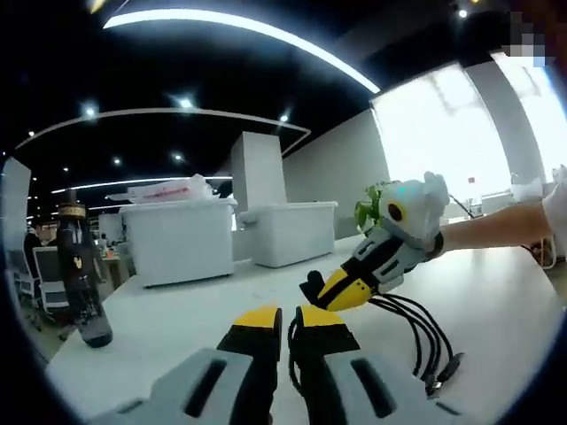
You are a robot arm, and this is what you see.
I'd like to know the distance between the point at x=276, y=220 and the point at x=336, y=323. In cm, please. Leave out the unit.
60.2
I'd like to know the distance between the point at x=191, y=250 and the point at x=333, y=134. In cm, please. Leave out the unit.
339.1
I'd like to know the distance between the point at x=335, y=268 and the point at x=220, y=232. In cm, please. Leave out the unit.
39.9
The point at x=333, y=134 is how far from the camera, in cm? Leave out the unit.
326.3
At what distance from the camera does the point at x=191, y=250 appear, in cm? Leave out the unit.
54.9
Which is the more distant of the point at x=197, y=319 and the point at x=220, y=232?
point at x=220, y=232
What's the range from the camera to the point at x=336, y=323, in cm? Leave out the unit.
7.9
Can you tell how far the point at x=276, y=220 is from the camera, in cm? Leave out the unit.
67.6
